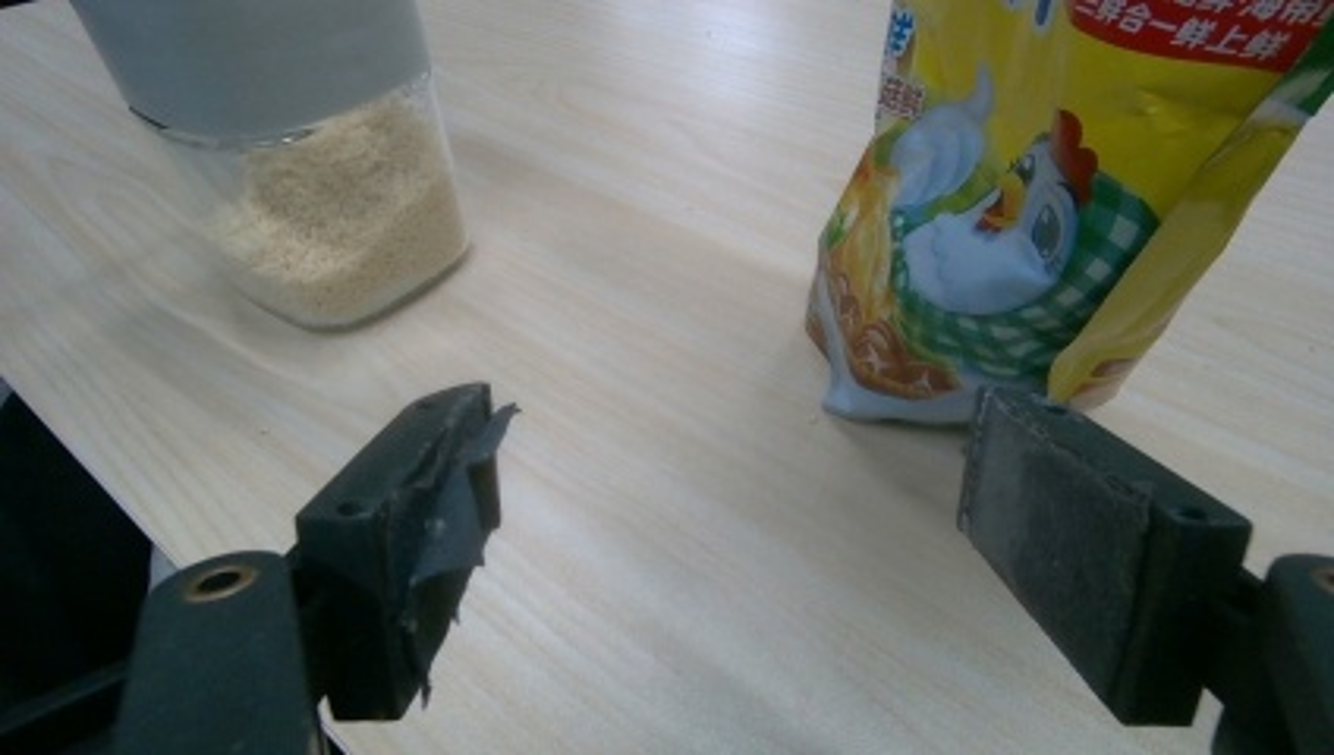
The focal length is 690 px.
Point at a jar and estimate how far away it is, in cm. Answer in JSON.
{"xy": [281, 89], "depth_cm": 16.7}
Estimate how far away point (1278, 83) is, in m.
0.093
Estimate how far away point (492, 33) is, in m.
0.417
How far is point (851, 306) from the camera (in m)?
0.180
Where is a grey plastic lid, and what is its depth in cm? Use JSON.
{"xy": [234, 70], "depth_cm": 16.0}
